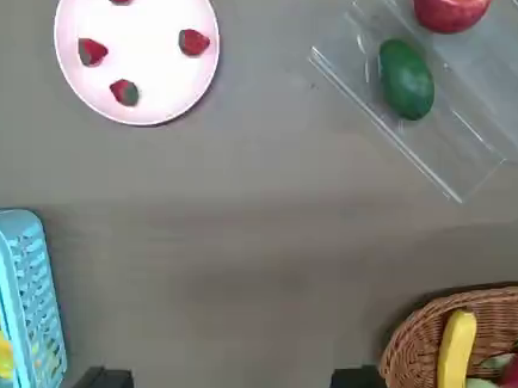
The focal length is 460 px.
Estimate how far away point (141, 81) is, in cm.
58.2
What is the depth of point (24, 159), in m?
0.604
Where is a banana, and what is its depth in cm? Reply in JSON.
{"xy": [456, 368], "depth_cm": 65.3}
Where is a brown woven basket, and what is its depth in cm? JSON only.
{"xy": [499, 322], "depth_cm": 67.8}
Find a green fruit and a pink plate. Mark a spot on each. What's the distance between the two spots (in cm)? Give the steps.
Green fruit: pixel (405, 78), depth ≈ 52.5 cm
Pink plate: pixel (136, 37), depth ≈ 57.0 cm
Gap in the image plane ≈ 32.6 cm
Depth gap = 57.0 - 52.5 = 4.5 cm
Straight-line distance = √(gap in the image plane² + depth gap²) = √(32.6² + 4.5²) = 32.9 cm
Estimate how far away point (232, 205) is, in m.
0.634
